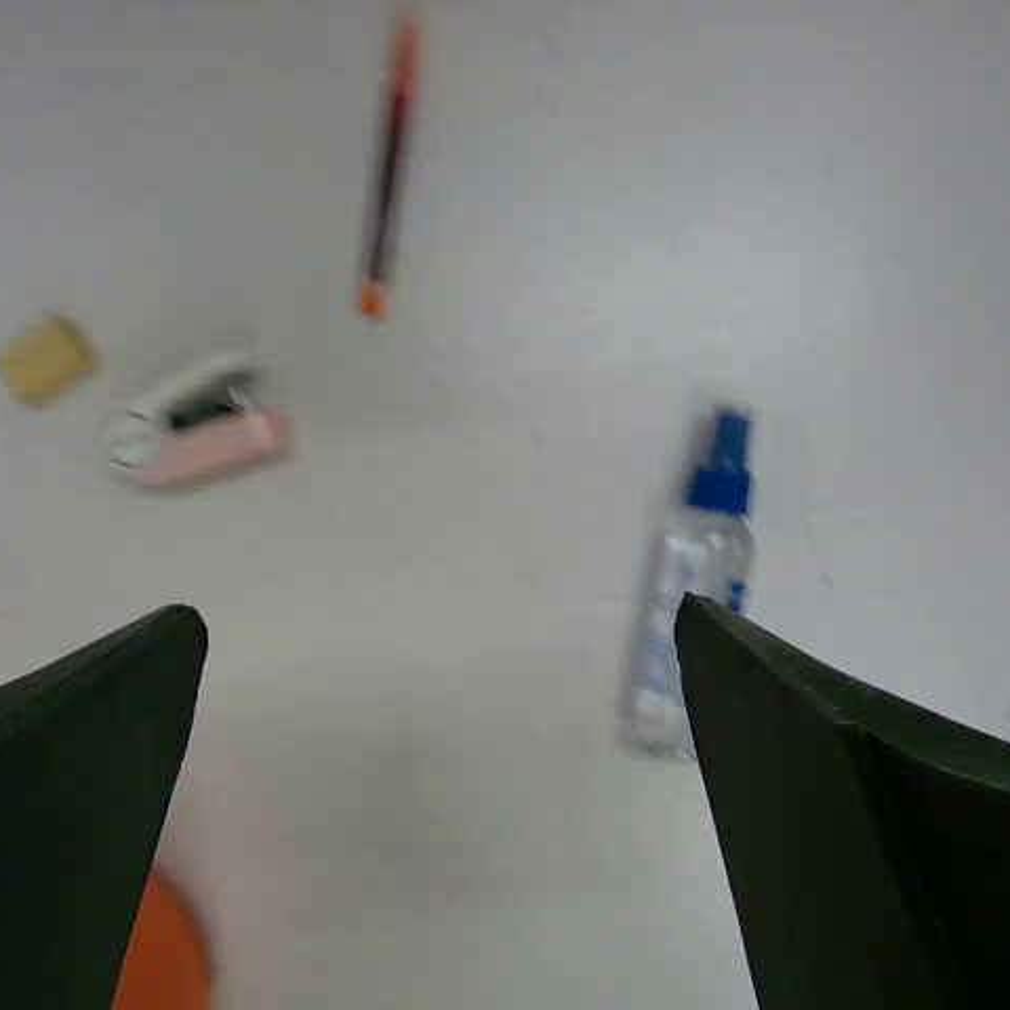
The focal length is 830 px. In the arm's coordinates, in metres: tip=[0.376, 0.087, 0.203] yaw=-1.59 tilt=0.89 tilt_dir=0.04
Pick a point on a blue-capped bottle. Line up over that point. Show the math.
Blue-capped bottle: pixel (703, 546)
Spot straight below the gripper: (488, 564)
Error right in the picture ≈ 0.084 m
Error up in the picture ≈ 0.007 m
Picture right, in the arm's axes = (cos(yaw), sin(yaw)) = (cos(-1.59), sin(-1.59)) = (-0.019, -1.000)
Picture up, in the arm's axes = (-sin(yaw), cos(yaw)) = (1.000, -0.019)
Move = error right · picture right + error up · picture up = 0.084 · (-0.019, -1.000) + 0.007 · (1.000, -0.019) = (0.005, -0.084) m
Target = tip + move = (0.376, 0.087) + (0.005, -0.084) = (0.381, 0.003) m
Distance to move = √(0.005² + (-0.084)²) = 0.084 m
Lined up already (within 0.02 m)? 0.084 ≥ 0.02, so no
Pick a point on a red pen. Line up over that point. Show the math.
Red pen: pixel (375, 268)
Spot straight below the gripper: (488, 564)
Error right in the picture ≈ -0.043 m
Error up in the picture ≈ 0.118 m
Picture right, in the arm's axes = (cos(yaw), sin(yaw)) = (cos(-1.59), sin(-1.59)) = (-0.019, -1.000)
Picture up, in the arm's axes = (-sin(yaw), cos(yaw)) = (1.000, -0.019)
Move = error right · picture right + error up · picture up = -0.043 · (-0.019, -1.000) + 0.118 · (1.000, -0.019) = (0.119, 0.041) m
Target = tip + move = (0.376, 0.087) + (0.119, 0.041) = (0.495, 0.128) m
Distance to move = √(0.119² + 0.041²) = 0.126 m
Lined up already (within 0.02 m)? 0.126 ≥ 0.02, so no
